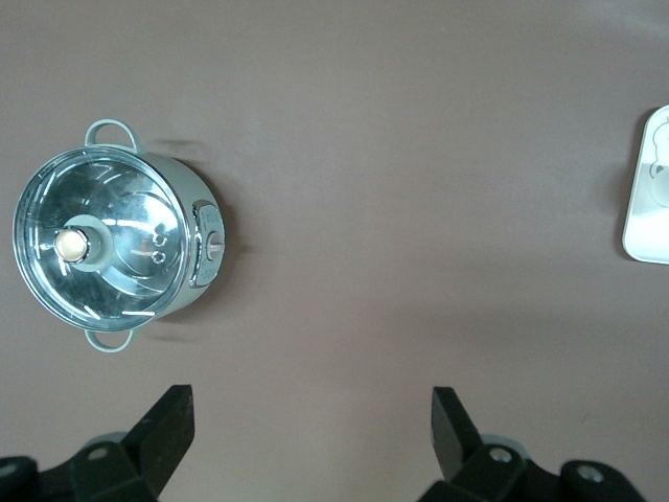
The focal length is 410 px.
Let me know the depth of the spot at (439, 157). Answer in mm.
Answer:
601 mm.
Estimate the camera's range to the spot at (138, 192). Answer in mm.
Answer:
574 mm.
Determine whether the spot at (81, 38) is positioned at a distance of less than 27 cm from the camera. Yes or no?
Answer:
No.
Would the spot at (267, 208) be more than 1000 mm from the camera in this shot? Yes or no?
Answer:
No.
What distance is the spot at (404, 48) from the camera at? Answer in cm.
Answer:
58.7 cm.
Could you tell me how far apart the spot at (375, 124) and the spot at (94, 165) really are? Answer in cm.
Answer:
39.0 cm.
